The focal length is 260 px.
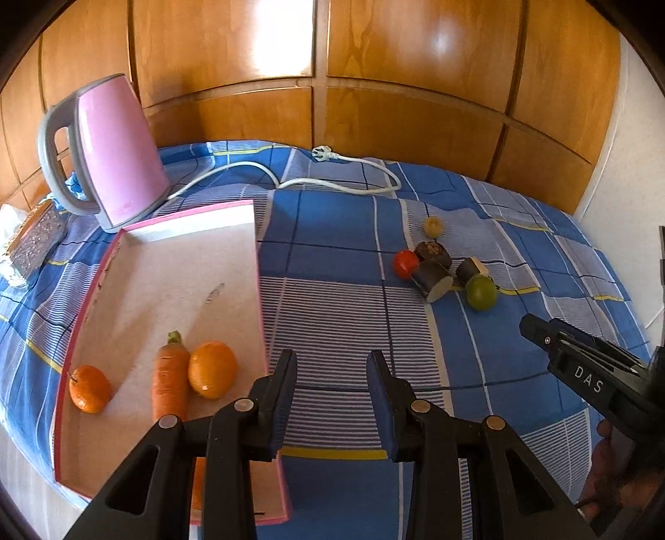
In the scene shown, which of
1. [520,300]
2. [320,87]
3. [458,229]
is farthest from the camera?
[320,87]

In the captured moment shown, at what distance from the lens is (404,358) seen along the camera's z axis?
18.9cm

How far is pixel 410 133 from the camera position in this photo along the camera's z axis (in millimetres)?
404

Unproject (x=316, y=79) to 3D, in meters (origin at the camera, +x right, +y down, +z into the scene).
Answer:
(-0.025, -0.369, 0.336)

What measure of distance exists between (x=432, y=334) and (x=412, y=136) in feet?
1.298

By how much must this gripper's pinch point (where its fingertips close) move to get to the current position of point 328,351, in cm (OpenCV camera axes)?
(-0.1, 1.2, 6.0)

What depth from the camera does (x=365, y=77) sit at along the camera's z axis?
0.326 meters

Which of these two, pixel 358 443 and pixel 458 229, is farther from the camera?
pixel 458 229

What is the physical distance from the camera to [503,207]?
14.69 inches

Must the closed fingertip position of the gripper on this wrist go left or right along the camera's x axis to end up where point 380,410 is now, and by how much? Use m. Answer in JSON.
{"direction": "right", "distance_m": 0.018}

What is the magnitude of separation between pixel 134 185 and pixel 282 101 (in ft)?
0.946

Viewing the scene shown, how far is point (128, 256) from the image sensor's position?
24.1 centimetres

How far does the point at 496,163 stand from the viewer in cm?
42.9

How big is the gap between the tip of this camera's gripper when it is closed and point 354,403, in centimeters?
5.7

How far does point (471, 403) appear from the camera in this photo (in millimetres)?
161

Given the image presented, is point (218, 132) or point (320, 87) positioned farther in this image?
point (218, 132)

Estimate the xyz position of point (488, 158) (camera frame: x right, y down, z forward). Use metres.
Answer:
(0.342, -0.284, 0.419)

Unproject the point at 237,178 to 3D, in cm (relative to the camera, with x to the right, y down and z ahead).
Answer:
(-14.4, -17.2, 35.0)

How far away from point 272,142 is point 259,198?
19.7 cm

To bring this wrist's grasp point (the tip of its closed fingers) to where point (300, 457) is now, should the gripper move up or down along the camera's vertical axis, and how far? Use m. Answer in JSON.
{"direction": "down", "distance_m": 0.071}

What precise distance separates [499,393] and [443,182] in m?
0.365

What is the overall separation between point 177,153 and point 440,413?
0.562 m

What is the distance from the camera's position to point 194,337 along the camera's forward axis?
0.185 meters

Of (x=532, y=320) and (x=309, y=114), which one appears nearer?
(x=532, y=320)

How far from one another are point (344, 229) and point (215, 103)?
1.206 feet

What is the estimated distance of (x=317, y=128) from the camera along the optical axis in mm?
411

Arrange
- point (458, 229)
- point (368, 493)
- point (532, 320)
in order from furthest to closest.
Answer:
point (458, 229) → point (532, 320) → point (368, 493)
